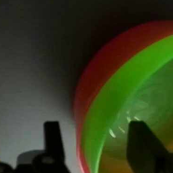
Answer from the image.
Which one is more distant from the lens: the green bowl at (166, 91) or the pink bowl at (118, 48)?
Looks like the green bowl.
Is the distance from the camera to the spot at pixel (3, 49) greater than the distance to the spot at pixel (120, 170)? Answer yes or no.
no
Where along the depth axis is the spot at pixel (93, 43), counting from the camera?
The spot at pixel (93, 43) sits about 212 mm away.
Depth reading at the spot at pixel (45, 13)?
The depth is 192 mm.
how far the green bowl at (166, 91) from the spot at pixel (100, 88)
They're about 86 mm apart.
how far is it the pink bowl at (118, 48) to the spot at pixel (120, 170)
Close to 88 mm.
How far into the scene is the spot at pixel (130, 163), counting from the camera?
174 mm.
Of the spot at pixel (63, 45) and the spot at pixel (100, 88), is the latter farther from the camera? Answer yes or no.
no
